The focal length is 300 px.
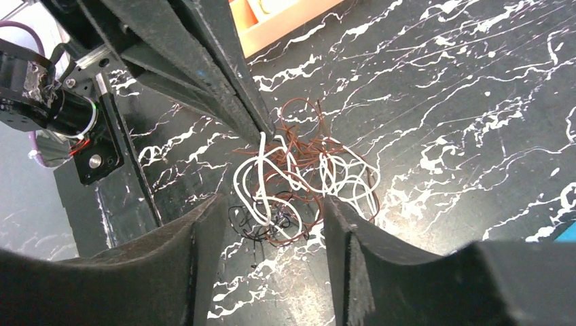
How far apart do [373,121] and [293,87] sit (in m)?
0.110

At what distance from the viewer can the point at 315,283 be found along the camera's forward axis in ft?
1.046

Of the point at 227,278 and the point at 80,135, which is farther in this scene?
the point at 80,135

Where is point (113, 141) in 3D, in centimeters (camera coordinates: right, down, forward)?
(-25.1, -3.5, 41.9)

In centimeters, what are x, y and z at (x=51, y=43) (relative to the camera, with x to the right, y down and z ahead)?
(-41.1, -21.2, 50.6)

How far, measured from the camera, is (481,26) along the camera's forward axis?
1.117 ft

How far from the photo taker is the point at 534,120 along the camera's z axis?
305 millimetres

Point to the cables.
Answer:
[299, 179]

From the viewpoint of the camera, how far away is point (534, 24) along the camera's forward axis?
12.89 inches

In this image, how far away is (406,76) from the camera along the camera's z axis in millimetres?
348

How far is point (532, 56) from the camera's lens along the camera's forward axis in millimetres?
320

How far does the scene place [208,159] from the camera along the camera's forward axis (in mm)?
383

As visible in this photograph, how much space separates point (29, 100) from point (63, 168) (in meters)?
0.139

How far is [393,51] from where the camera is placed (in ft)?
1.175

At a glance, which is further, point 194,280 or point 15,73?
point 15,73

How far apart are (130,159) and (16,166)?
0.699ft

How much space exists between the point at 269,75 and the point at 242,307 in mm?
288
